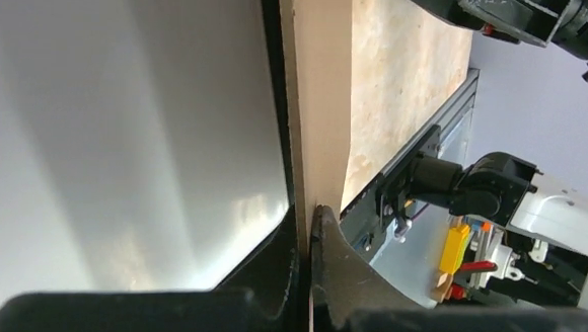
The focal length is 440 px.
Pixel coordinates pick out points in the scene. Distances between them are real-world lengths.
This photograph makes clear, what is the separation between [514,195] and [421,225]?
0.807ft

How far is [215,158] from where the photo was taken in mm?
279

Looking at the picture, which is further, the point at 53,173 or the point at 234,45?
the point at 234,45

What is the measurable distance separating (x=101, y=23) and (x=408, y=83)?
1.289 feet

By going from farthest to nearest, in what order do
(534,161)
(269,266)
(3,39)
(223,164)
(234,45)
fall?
(534,161)
(223,164)
(234,45)
(3,39)
(269,266)

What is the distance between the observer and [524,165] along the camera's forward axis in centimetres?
52.1

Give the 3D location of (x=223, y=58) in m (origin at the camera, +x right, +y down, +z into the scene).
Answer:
(-0.041, -0.064, 0.260)

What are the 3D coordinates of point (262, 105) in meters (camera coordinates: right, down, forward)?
(-0.022, -0.042, 0.302)

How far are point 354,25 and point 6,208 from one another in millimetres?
290

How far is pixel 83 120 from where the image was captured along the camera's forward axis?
0.20m

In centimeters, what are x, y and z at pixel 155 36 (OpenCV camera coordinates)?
(-6.8, -6.4, 21.8)

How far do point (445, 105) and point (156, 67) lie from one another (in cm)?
54.7

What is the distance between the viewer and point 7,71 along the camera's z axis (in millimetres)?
169

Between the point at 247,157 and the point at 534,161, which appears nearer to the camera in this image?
the point at 247,157

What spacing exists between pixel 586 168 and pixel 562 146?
5.7 centimetres

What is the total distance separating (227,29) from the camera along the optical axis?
0.26 meters

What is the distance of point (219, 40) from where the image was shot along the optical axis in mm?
253

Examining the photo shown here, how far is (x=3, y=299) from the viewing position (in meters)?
0.19

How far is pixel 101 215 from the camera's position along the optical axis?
22.2cm

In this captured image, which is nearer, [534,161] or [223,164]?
[223,164]

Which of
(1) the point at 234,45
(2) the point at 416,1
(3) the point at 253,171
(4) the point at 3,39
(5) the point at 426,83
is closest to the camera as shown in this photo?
(4) the point at 3,39

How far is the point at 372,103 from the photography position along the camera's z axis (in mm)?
449
